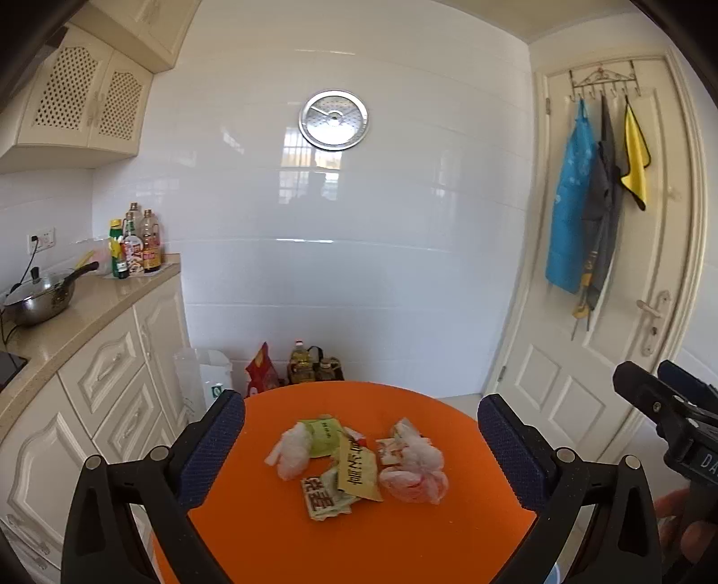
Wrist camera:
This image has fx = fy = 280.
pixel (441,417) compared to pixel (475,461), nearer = pixel (475,461)
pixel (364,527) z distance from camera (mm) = 253
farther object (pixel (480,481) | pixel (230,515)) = pixel (480,481)
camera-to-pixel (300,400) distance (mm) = 466
